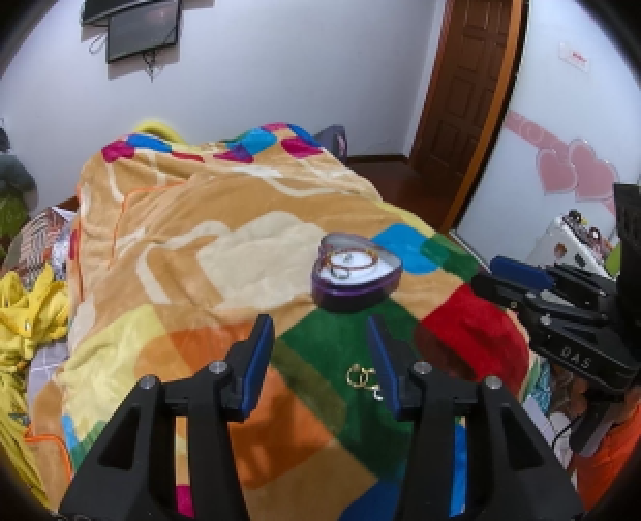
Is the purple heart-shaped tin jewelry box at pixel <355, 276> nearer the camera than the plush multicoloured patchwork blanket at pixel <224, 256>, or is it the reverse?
the purple heart-shaped tin jewelry box
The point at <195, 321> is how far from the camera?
8.1 inches
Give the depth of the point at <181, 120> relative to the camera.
42.6 inches
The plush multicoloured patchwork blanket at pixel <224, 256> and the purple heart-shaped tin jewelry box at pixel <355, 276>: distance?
6.5 inches
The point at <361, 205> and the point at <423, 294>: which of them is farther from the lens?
the point at <361, 205>
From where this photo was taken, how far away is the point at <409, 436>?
6.1 inches
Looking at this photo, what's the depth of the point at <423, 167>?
79.2 inches
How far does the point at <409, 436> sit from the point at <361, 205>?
13.9 inches
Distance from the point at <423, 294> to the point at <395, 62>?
77.8 inches
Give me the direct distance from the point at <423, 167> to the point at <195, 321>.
89.6 inches
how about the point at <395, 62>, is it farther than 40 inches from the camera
yes
